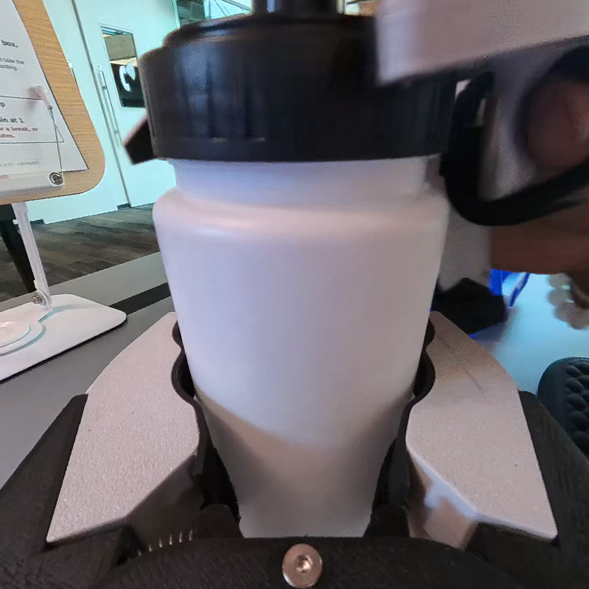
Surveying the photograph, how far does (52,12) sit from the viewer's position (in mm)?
4006

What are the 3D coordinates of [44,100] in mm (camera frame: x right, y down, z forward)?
(-252, -189, 377)

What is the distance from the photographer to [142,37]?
4843 millimetres

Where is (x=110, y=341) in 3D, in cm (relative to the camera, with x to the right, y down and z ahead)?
(-20.6, 5.8, 37.9)

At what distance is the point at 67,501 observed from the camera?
59 millimetres

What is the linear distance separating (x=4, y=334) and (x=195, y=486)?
431 mm

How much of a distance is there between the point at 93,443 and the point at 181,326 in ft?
0.103

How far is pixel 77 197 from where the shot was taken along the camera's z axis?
4.411 m

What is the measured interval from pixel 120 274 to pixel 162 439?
57.3 centimetres

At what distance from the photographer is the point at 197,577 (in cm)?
4.4

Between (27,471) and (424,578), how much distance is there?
0.076 meters

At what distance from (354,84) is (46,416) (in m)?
0.333

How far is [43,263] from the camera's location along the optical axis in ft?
9.542

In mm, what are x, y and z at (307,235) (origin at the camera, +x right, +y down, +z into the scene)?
(2, -9, 57)

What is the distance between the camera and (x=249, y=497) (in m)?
0.092

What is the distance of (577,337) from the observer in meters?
0.351

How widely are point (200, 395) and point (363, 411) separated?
0.043 metres

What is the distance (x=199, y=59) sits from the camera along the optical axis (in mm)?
53
